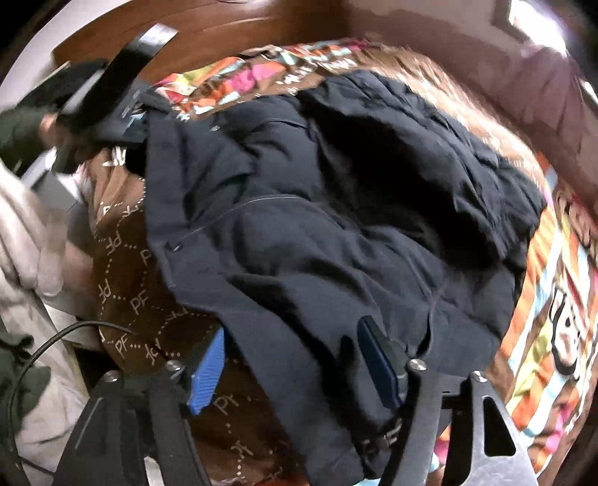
**Please report the distance between the lens and pixel (118, 331).**
about 23 centimeters

**What is the true 3D distance from pixel (371, 212) to pixel (454, 110)?**
about 50 centimeters

**Say the depth of pixel (294, 105).**
about 32 centimeters

**I need to know which of pixel (207, 91) and pixel (373, 279) is farther from the camera.**
pixel (207, 91)

**Of pixel (371, 212) and pixel (200, 111), which has the smaller depth?**
pixel (371, 212)

**How long would a straight line from pixel (373, 279) to pixel (207, 91) be?**
about 73 centimeters

**Determine the distance from pixel (294, 105) to pixel (118, 331).**
about 44 centimeters

